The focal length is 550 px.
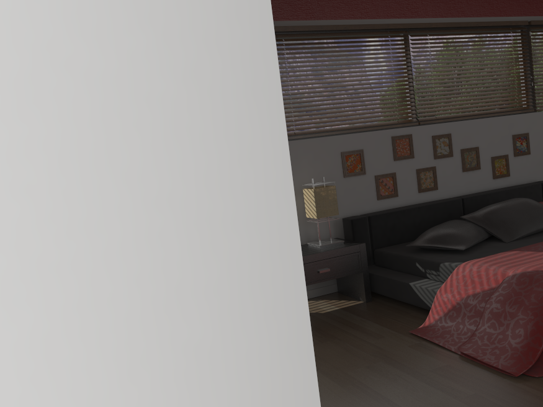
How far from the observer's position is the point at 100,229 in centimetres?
41

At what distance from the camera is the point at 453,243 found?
12.1 ft

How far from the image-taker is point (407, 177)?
451 cm

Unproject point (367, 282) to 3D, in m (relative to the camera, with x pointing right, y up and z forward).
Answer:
(0.68, -0.56, 3.87)

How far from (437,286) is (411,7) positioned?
249cm

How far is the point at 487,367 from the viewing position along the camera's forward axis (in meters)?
2.57

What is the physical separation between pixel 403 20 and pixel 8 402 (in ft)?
15.5

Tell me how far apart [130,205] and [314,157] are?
12.5ft

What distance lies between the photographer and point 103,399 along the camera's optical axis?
412 mm

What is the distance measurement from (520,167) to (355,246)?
2.16 m

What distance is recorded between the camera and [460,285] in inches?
123

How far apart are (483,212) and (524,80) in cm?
212

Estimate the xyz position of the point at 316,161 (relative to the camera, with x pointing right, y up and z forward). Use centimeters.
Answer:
(34, 32, 417)

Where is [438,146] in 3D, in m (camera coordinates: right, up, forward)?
(1.41, 0.48, 4.62)

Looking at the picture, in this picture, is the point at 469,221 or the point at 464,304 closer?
the point at 464,304

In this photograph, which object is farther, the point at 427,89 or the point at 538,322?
the point at 427,89

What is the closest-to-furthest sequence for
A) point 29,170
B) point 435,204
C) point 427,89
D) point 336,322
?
point 29,170
point 336,322
point 435,204
point 427,89

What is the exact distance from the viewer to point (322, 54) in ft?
14.9

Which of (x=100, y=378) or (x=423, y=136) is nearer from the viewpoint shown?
(x=100, y=378)

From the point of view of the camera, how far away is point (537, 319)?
8.33 ft

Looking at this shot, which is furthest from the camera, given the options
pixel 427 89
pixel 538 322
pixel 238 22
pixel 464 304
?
pixel 427 89

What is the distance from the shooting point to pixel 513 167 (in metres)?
4.96

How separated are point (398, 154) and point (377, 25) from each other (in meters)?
1.13
